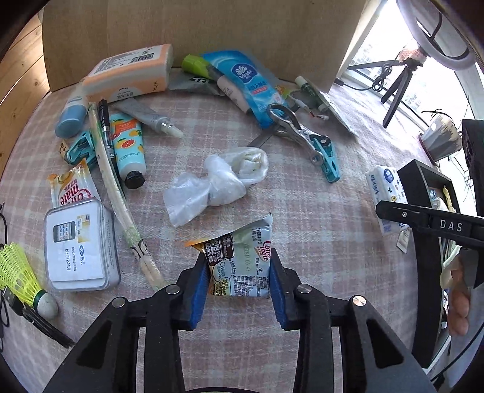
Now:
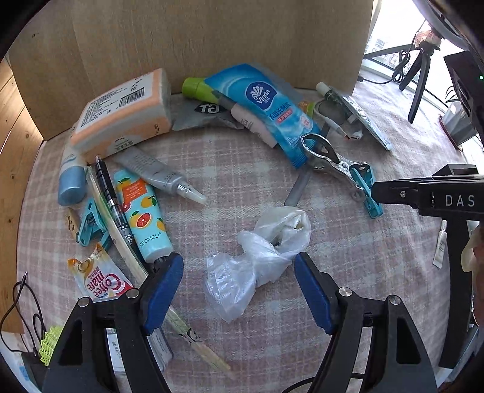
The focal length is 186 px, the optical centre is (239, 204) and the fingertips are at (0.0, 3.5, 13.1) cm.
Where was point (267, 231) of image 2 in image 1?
[228, 158]
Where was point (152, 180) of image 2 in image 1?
[142, 118]
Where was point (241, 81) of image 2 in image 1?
[230, 60]
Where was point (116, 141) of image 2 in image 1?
[120, 90]
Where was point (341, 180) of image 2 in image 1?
[301, 145]
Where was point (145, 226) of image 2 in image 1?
[128, 147]
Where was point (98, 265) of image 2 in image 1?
[77, 178]
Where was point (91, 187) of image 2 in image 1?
[91, 117]
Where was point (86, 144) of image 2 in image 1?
[94, 88]
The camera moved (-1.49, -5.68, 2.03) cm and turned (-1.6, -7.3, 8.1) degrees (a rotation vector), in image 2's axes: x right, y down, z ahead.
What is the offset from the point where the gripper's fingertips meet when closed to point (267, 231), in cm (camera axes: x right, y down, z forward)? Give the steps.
Same point in image 1: (228, 158)
Lens distortion: small
Without the rotation = (228, 158) rotated by (1.6, 7.3, -8.1) degrees = (245, 153)
Parallax in y = 153 - 231 = -78 px
Pixels from centre = 153 - 204 = -51 px
Depth = (focal length · move down - pixels from centre · move ahead) / parallax = (186 · (-5.68) - (-51) · 2.03) / (-78) = (-1056.48 - (-103.53)) / (-78) = -952.95 / (-78) = 12.2 cm
Right of the camera = (x - centre x) · depth / focal length = (267 - 239) · 12.2 / 186 = 1.8 cm
Down from the camera = (y - centre y) · depth / focal length = (231 - 204) · 12.2 / 186 = 1.8 cm
From the fingertips = (right, down, depth) - fingertips = (1.8, 1.8, 12.2) - (0.0, 3.5, 13.1) = (1.8, -1.7, -0.9) cm
Between the fingers? maybe
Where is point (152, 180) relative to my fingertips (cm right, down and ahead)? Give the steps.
Same point in image 1: (142, 118)
Lens distortion: too large to triangulate
Depth ≈ 14.0 cm
Right of the camera ≈ -7.1 cm
Down from the camera ≈ -1.9 cm
From the fingertips = (right, down, depth) - fingertips = (-7.1, -1.9, 14.0) - (0.0, 3.5, 13.1) = (-7.1, -5.4, 0.9) cm
Between the fingers? no
